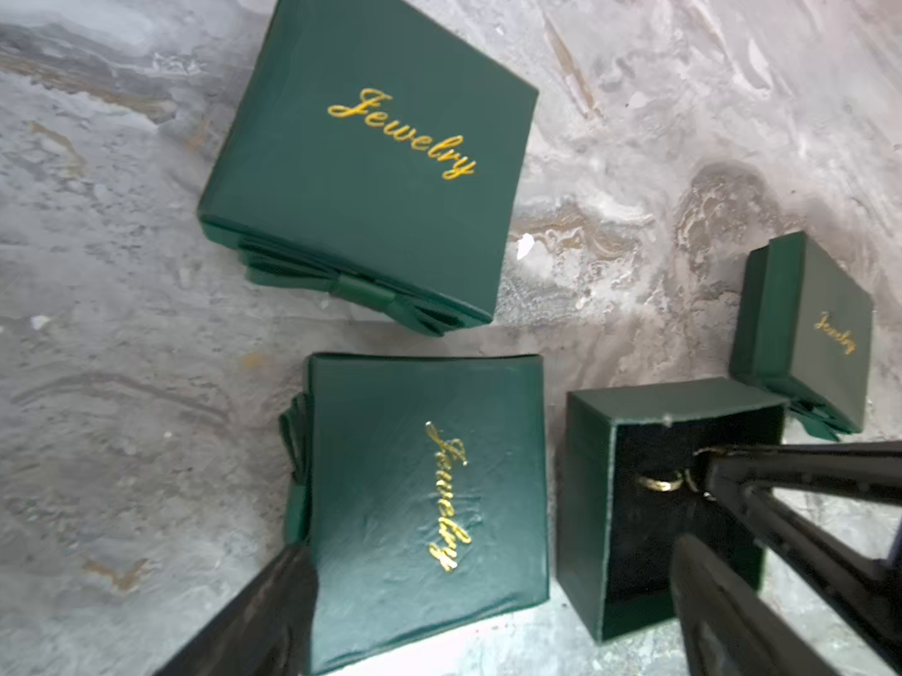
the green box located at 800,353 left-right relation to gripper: Right.
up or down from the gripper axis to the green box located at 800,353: Down.
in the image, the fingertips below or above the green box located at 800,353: Below.
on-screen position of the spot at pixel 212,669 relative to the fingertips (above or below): Below.
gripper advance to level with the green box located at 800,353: 5.1 inches.
